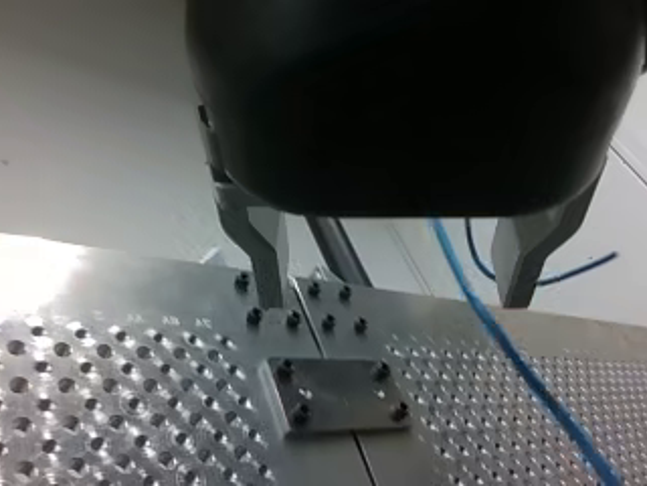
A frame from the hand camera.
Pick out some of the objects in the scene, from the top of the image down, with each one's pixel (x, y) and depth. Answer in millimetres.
1. black screw: [381, 371]; 406 mm
2. small metal plate: [312, 395]; 360 mm
3. black screw: [399, 412]; 391 mm
4. black screw: [302, 412]; 347 mm

